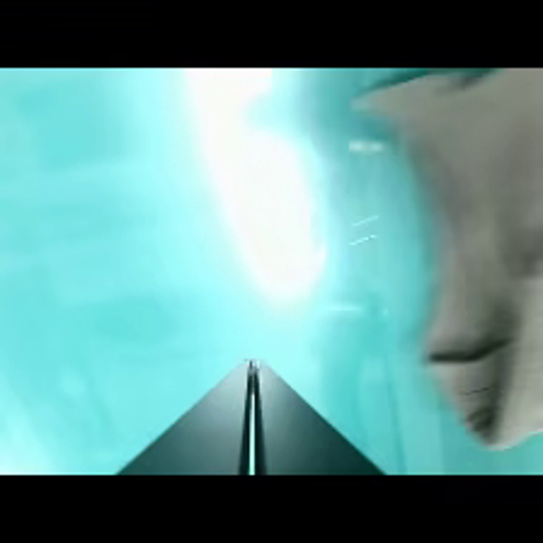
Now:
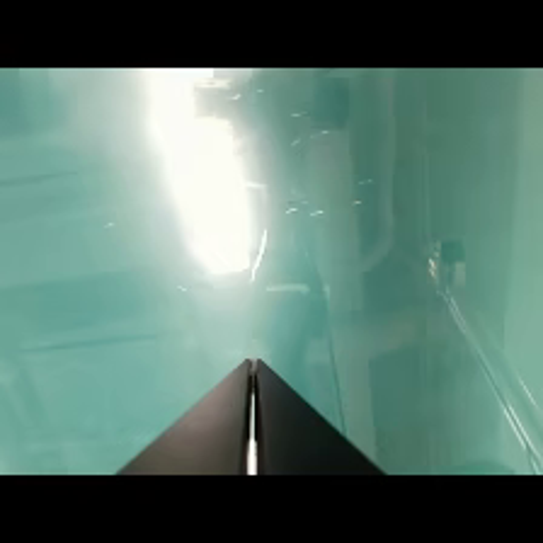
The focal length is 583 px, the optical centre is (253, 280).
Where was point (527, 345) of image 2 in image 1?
out of view
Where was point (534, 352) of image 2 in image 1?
out of view
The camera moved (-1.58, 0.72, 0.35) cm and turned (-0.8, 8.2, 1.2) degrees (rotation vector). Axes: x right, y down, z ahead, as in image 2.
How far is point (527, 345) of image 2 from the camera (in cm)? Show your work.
Same point in image 1: out of view, so can't triangulate
Depth ≈ 33.4 cm
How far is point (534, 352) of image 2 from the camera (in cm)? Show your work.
Same point in image 1: out of view, so can't triangulate
Depth ≈ 33.6 cm
